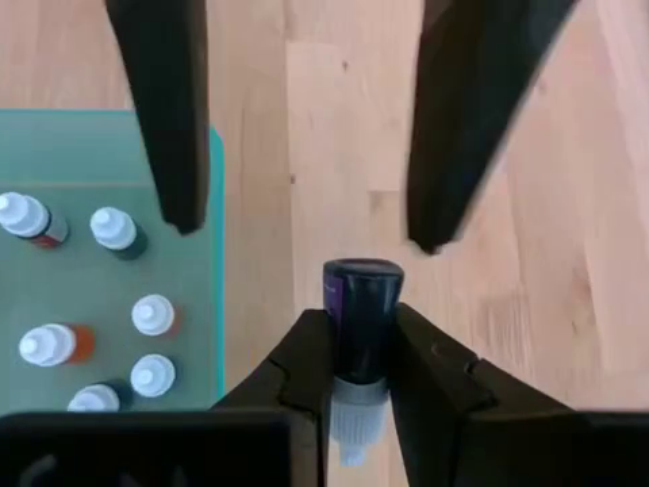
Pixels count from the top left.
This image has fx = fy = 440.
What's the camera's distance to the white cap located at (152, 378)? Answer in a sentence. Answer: The distance between the lens and the white cap located at (152, 378) is 18.4 cm.
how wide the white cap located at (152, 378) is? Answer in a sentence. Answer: The physical width of the white cap located at (152, 378) comes out to 1.9 cm.
